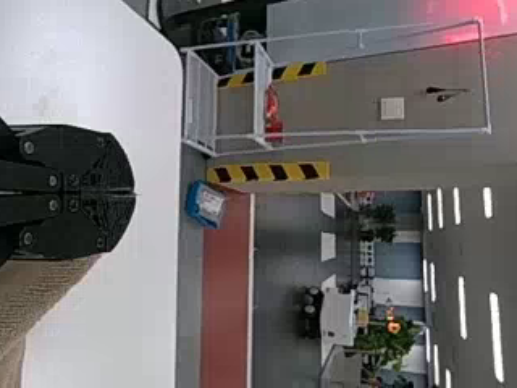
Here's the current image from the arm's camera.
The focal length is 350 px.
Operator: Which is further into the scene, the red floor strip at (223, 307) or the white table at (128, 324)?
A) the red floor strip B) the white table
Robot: A
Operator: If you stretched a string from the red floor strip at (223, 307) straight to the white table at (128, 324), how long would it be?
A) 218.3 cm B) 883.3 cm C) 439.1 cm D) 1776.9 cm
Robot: A
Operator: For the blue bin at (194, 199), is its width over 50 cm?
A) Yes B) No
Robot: B
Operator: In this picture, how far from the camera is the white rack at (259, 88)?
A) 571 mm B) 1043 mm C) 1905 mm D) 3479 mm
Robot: C
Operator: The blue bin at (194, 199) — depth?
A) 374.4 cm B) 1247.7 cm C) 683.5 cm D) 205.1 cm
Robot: D
